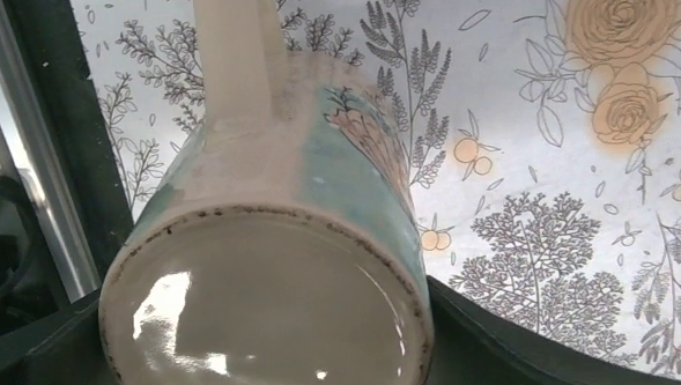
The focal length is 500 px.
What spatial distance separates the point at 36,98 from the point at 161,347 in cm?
18.7

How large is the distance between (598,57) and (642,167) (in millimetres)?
56

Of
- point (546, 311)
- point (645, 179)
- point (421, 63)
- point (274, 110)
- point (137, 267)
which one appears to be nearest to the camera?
point (137, 267)

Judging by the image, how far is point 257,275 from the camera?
0.309 feet

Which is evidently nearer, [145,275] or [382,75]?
[145,275]

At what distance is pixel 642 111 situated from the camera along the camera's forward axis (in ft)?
0.75

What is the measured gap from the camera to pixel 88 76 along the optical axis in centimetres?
22.6

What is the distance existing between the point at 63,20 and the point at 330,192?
0.19 metres

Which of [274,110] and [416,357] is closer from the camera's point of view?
[416,357]

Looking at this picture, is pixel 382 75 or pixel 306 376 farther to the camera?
pixel 382 75

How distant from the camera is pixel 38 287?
0.26 meters

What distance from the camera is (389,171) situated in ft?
0.45

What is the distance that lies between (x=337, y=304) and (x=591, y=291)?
0.21 metres

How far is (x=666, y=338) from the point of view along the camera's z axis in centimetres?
27.5

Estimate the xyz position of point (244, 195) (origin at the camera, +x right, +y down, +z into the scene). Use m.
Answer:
(-0.018, 0.001, 0.091)

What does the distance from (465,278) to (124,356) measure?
7.60 inches

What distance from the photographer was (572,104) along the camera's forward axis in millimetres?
227

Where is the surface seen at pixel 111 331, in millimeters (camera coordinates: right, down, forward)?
(-48, 29, 99)

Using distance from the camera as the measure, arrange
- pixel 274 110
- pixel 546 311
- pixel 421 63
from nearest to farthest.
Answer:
pixel 274 110 → pixel 421 63 → pixel 546 311

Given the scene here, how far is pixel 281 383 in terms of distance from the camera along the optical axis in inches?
4.06

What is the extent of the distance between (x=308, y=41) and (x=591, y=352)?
22.0 centimetres

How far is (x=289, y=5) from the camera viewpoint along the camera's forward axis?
209mm

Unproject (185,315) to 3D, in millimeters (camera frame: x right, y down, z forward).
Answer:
(-31, 25, 97)
